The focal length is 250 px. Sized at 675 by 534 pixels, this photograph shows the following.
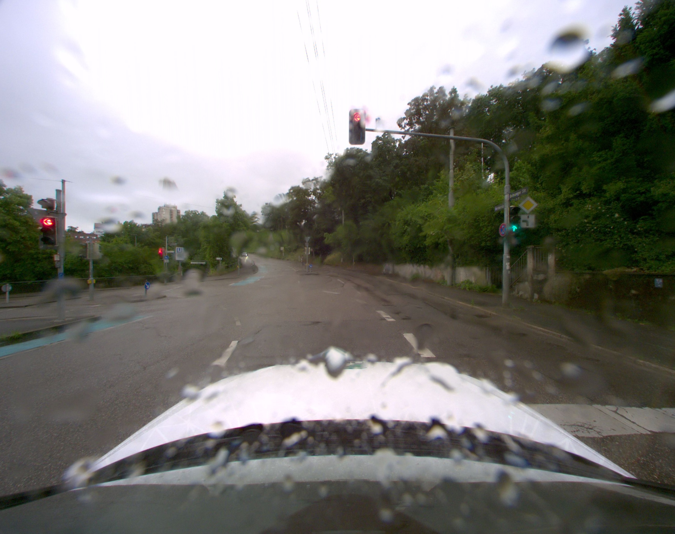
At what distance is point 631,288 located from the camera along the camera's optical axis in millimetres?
6225

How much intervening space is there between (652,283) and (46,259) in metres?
36.1

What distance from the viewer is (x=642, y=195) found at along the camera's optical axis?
628 cm

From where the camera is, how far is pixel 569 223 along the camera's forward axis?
778 cm

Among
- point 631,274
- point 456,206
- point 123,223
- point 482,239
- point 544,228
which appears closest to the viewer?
point 631,274

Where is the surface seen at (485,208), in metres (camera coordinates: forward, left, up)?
(11.17, -6.32, 2.49)

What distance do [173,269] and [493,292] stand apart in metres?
33.3

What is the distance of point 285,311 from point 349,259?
3231 centimetres

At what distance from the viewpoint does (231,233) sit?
36177 mm

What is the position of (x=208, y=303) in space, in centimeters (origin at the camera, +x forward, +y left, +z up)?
(1063, 561, -159)

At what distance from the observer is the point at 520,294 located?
32.6 ft

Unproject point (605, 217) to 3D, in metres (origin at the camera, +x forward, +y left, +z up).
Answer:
(6.92, -7.21, 1.29)

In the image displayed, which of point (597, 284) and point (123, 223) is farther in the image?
point (123, 223)

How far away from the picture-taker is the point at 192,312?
8938 mm

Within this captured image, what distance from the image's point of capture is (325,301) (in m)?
10.5

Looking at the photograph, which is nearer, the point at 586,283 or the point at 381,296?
the point at 586,283

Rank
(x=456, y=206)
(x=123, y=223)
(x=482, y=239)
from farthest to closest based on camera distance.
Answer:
1. (x=123, y=223)
2. (x=456, y=206)
3. (x=482, y=239)

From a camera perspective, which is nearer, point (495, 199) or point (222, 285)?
point (495, 199)

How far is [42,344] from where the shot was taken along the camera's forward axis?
18.2 ft

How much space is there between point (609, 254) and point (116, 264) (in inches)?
1261

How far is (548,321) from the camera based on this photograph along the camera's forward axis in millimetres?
6289

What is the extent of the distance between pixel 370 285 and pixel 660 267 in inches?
480

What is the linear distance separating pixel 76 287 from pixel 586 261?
108 feet
